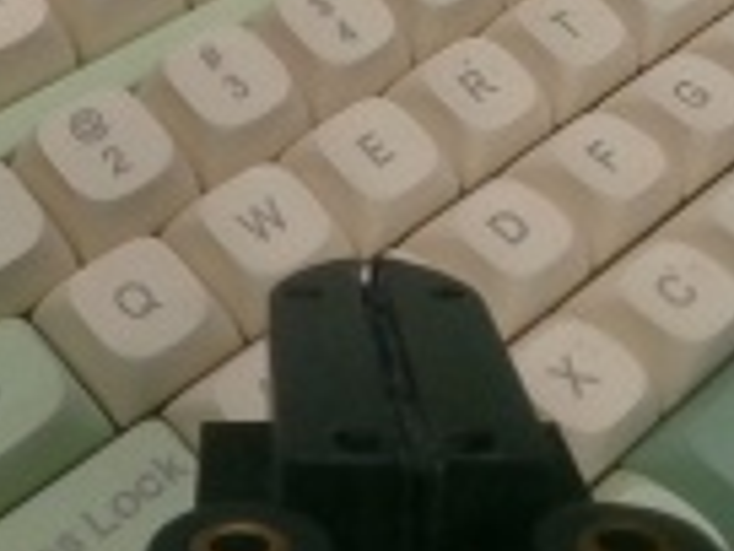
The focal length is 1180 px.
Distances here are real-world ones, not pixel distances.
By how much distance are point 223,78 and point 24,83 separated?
0.086ft

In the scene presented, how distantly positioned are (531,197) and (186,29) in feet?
0.172

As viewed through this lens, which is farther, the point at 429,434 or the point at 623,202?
the point at 623,202

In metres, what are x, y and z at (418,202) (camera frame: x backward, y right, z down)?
(-0.150, 0.006, -0.009)

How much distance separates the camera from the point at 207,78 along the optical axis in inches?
5.84

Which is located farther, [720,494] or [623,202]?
[623,202]

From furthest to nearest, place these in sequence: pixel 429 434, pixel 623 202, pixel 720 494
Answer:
pixel 623 202
pixel 720 494
pixel 429 434

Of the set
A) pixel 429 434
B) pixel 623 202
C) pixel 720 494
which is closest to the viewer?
pixel 429 434

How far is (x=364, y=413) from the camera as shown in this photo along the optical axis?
77 millimetres

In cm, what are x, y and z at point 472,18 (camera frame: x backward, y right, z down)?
(-16.9, 1.4, -3.6)

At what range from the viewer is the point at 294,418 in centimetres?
7.7

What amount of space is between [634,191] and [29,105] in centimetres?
7.8

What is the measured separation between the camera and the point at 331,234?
143 millimetres

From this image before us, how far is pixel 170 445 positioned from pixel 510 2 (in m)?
0.088

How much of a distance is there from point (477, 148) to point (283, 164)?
0.026 meters

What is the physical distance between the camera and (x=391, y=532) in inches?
2.96

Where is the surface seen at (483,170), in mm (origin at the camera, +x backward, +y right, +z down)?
(-157, 15, -14)

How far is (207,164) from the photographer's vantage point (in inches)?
5.77

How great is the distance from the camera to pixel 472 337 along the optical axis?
0.085 m

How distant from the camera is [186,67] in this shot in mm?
148

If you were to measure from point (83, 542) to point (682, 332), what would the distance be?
7.3 centimetres

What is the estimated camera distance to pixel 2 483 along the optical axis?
11.9 cm
